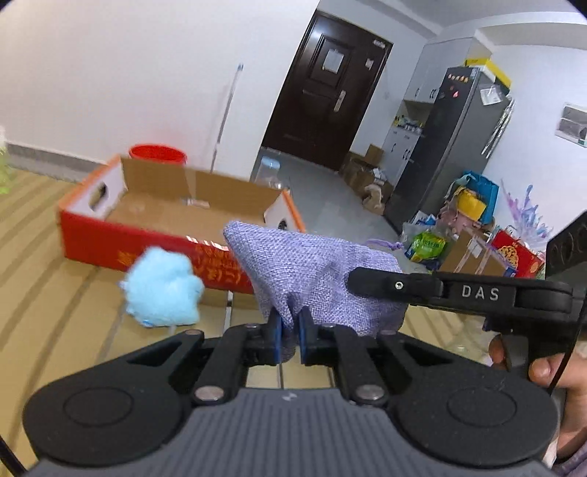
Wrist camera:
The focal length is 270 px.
The range from the camera to the purple woven bag at (312, 272) is 0.5 feet.
Pixel (279, 173) sits 9.4 feet from the camera.
Along the camera's viewing axis, the tall dark fridge at (448, 147) is 6.3 feet out.
Of the blue fluffy ball at (161, 290) and the thin white pole at (226, 114), the camera is closer to the blue fluffy ball.
